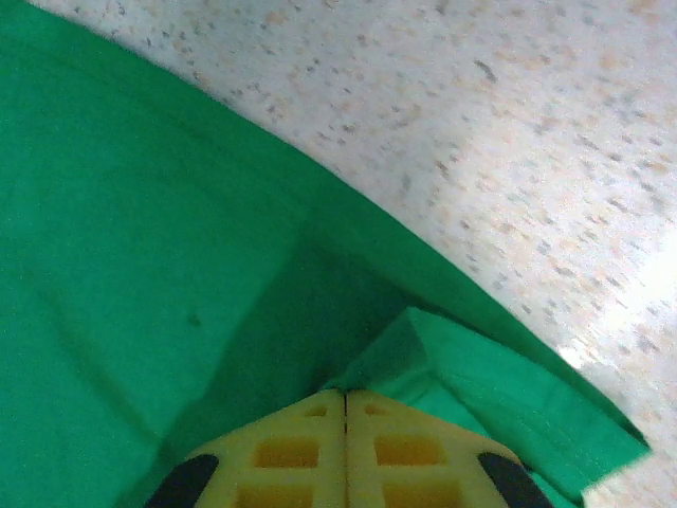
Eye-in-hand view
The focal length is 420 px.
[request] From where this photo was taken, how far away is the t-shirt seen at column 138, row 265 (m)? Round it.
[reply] Looks like 0.17 m.
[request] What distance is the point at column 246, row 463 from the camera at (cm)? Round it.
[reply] I'd say 6 cm.
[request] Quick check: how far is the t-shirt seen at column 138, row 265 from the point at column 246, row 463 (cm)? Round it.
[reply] Straight line: 13 cm.
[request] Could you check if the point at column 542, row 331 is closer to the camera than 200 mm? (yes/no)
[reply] Yes.
